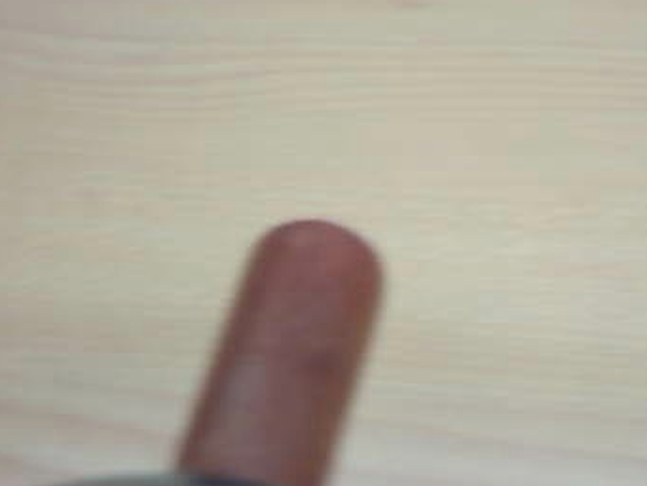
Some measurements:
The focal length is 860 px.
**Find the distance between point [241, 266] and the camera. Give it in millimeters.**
177 millimeters

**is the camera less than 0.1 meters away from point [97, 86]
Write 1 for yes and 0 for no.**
0

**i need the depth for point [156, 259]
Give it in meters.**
0.181 meters

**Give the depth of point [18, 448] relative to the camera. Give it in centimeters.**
14.7 centimeters

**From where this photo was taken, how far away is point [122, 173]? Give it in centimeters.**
20.5 centimeters

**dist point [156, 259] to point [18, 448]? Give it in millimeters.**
48 millimeters

